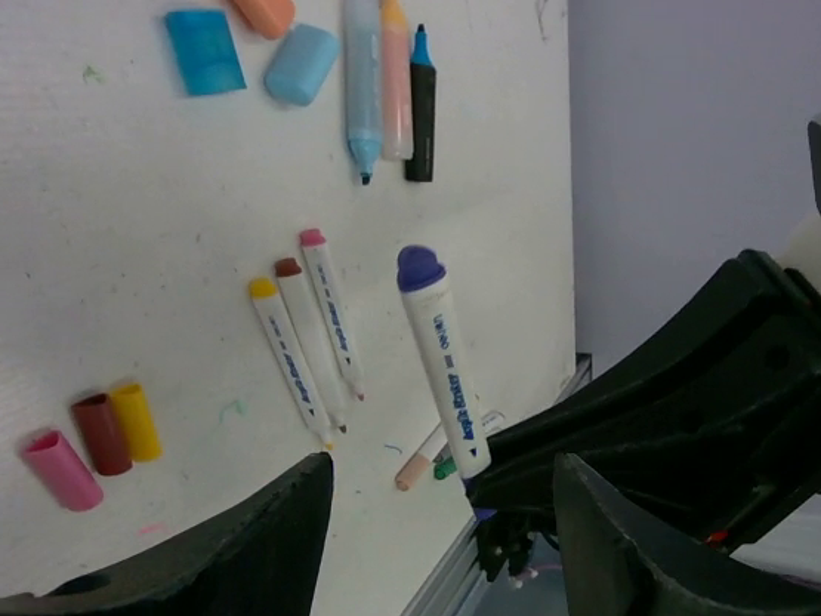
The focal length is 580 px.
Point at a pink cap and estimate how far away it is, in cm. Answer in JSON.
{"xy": [51, 455], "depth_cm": 19.7}
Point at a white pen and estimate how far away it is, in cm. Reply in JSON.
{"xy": [314, 243], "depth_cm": 30.6}
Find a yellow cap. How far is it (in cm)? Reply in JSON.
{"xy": [261, 288], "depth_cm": 27.9}
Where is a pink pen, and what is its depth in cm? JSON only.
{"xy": [395, 36], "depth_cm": 34.3}
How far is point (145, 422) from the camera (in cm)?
22.6
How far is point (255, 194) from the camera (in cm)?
27.6
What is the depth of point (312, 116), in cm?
30.7
